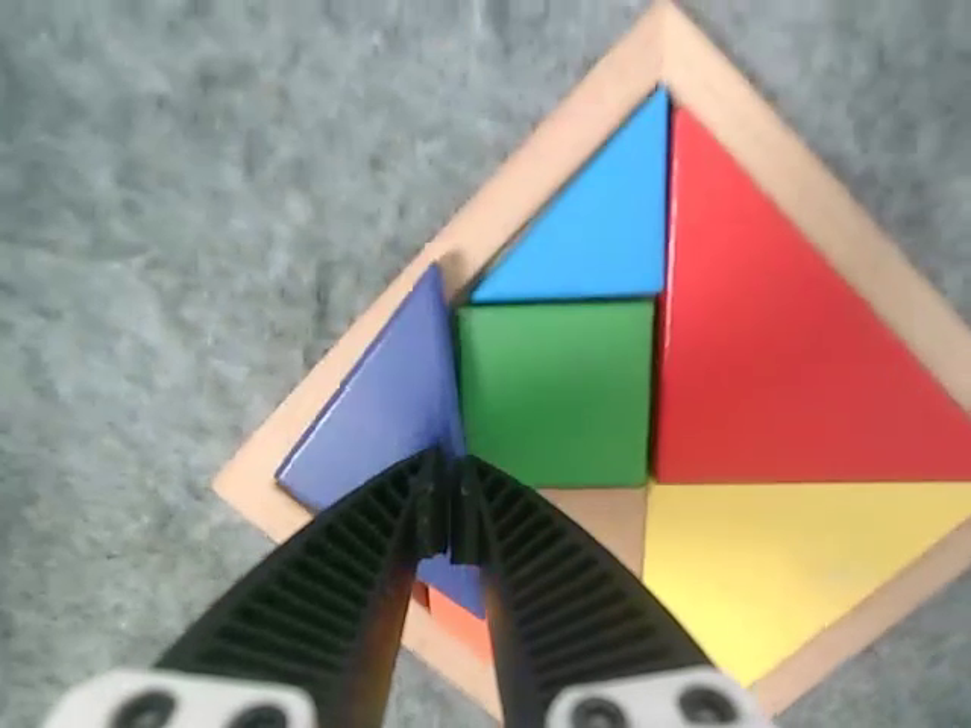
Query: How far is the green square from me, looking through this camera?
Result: roughly 126 mm
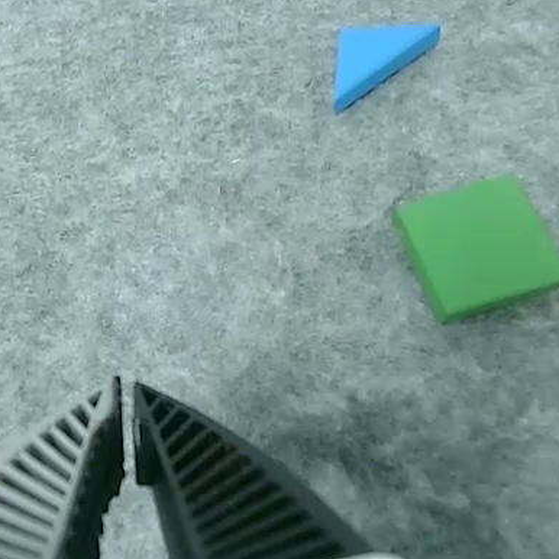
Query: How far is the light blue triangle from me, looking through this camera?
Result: roughly 227 mm
